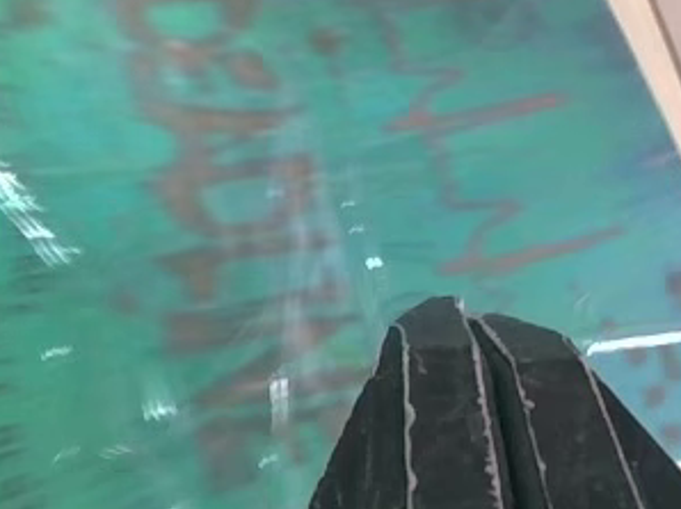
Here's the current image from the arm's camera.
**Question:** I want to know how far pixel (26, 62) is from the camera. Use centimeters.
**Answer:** 19.3 centimeters

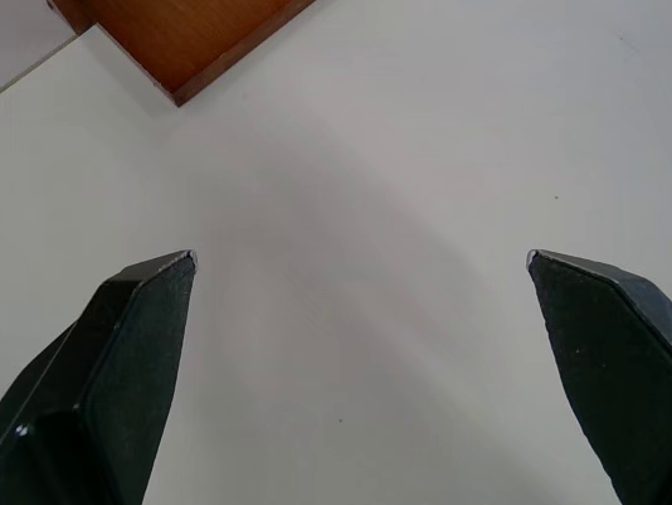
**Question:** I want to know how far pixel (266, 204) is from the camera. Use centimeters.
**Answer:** 16.3 centimeters

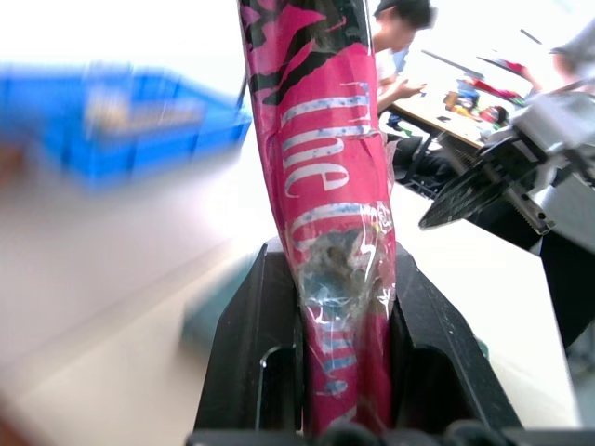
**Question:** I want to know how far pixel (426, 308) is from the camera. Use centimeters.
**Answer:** 6.2 centimeters

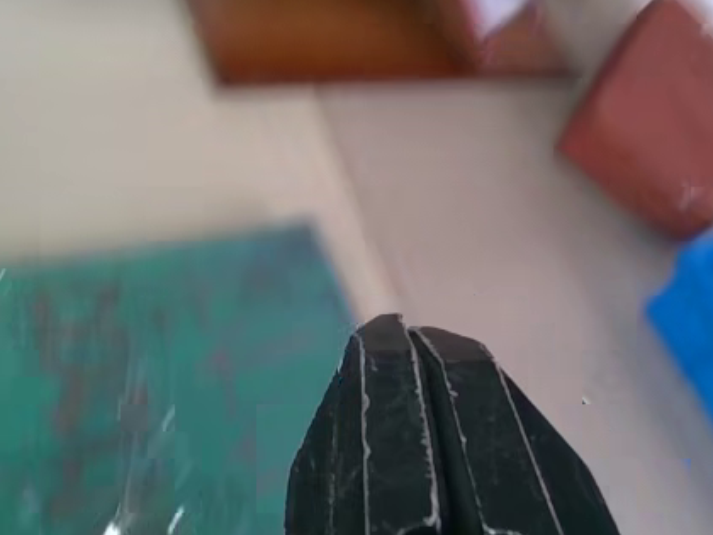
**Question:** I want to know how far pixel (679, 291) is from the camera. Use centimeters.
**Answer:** 37.8 centimeters

